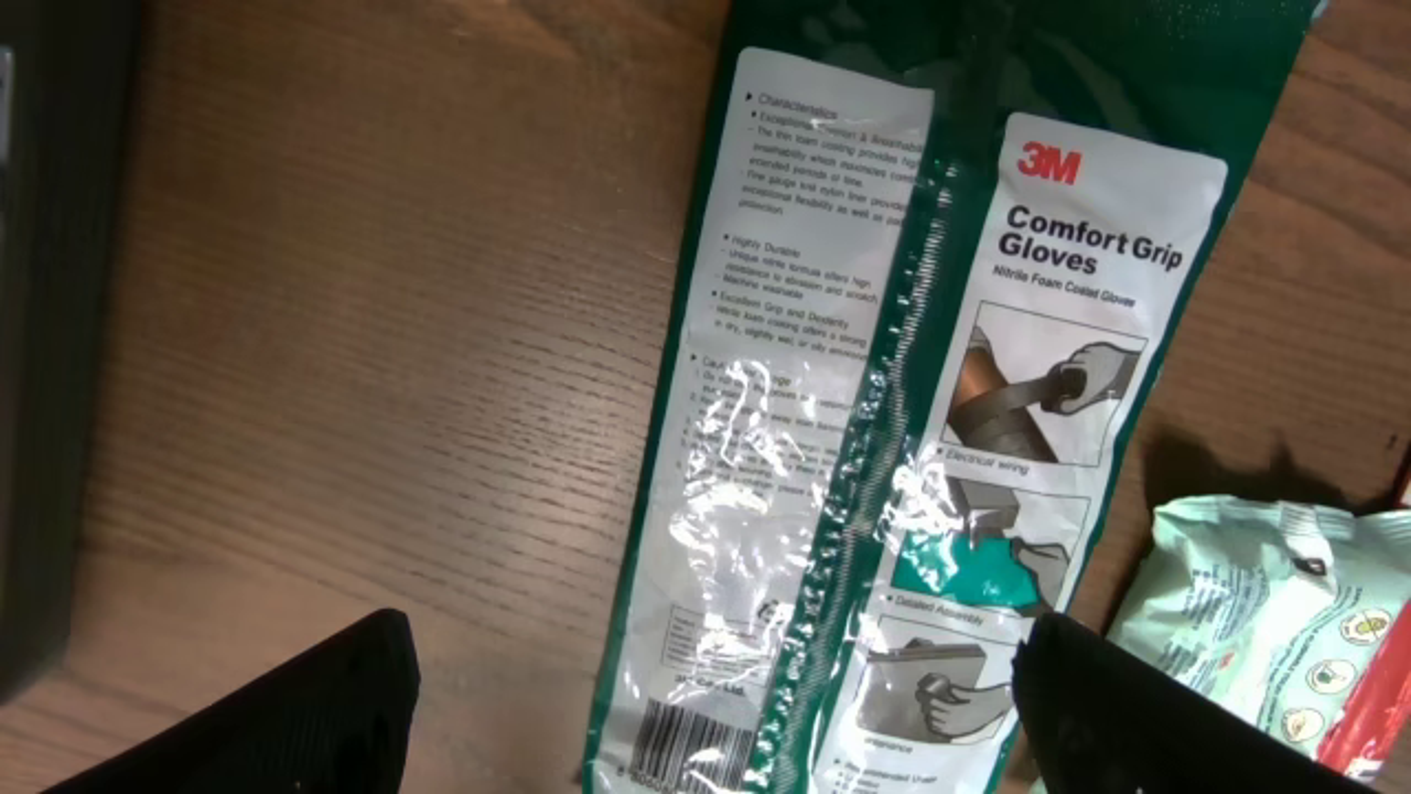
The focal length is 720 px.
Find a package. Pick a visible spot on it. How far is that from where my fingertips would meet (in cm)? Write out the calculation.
Where the fingertips would meet: at (704, 651), depth ≈ 9.5 cm
Package: at (977, 157), depth ≈ 17.8 cm
Forward = object depth - fingertip depth = 17.8 - 9.5 = 8.3 cm
Right of the fingertips ≈ 6.7 cm
Down from the fingertips ≈ -9.4 cm
Total distance = √(forward² + right² + down²) = √(8.3² + 6.7² + (-9.4)²) = 14.2 cm
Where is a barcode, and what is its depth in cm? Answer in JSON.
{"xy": [688, 750], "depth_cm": 22.9}
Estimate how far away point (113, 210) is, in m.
0.206
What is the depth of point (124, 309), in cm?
21.5
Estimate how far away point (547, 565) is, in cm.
23.1
